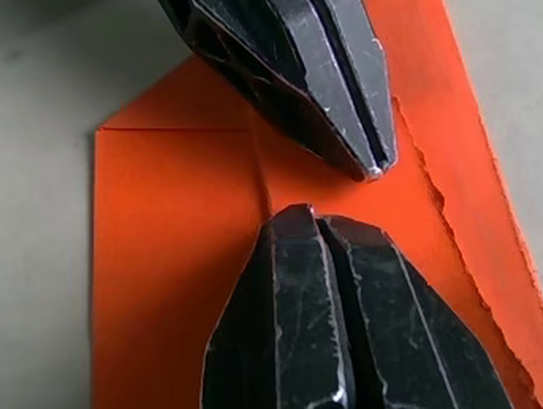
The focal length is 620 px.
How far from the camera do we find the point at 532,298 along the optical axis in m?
0.104

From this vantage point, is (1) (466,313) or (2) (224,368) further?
(1) (466,313)

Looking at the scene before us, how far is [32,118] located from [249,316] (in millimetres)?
75

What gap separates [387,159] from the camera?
4.22 inches

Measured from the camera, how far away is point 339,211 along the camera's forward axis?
0.110 metres

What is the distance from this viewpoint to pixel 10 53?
0.128 metres

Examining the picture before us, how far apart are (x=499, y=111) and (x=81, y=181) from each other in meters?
0.081

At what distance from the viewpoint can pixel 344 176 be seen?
4.43 inches

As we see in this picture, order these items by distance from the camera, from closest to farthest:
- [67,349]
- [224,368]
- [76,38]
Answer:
1. [224,368]
2. [67,349]
3. [76,38]

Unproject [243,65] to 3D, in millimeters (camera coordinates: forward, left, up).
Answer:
(106, 5, 24)

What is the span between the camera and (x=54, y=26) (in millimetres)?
130

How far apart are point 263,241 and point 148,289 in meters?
0.031

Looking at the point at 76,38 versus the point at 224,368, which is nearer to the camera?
the point at 224,368

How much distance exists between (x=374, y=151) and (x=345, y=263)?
0.036 metres

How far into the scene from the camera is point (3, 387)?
0.334ft

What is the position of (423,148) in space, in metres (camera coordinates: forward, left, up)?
(0.115, -0.028, 0.011)

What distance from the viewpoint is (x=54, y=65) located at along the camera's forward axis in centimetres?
12.6

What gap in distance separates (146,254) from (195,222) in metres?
0.010

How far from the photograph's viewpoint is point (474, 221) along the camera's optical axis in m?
0.110

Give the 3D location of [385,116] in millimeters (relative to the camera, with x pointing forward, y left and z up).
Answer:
(107, -20, 15)

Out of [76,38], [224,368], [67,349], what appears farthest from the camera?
[76,38]

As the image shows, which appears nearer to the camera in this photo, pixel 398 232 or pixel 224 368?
pixel 224 368

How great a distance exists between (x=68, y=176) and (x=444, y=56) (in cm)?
7.8
